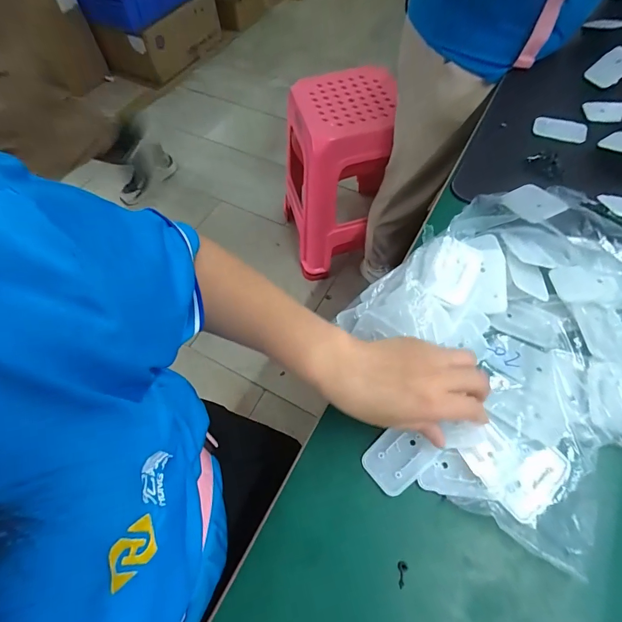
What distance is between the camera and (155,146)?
1398 mm

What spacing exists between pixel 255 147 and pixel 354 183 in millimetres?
580

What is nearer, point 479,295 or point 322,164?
point 479,295

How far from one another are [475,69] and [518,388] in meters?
0.584

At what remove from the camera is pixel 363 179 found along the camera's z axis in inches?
57.31

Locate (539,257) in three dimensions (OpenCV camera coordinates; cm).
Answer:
(24.4, -5.8, 39.0)

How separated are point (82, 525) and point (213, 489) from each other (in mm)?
214

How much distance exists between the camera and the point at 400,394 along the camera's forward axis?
10.23 inches

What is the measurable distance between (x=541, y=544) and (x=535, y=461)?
0.198 feet

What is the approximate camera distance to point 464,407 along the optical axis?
0.274 meters

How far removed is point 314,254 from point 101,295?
3.439 ft

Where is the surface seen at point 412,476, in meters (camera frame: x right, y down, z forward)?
(0.087, 0.142, 0.313)

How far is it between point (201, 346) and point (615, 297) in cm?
105.8

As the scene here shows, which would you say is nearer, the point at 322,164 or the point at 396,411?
the point at 396,411

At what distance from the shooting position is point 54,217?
16.3 centimetres

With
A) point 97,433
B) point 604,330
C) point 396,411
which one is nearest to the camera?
point 97,433

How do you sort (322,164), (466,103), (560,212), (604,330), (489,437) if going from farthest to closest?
(322,164), (466,103), (560,212), (604,330), (489,437)

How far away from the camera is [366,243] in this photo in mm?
1125

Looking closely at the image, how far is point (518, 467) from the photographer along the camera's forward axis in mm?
307

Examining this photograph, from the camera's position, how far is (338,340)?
10.88 inches

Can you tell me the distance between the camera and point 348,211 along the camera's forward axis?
1.593m

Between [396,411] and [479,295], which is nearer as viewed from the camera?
[396,411]

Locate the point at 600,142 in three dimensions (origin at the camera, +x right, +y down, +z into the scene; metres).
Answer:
(0.383, -0.223, 0.484)
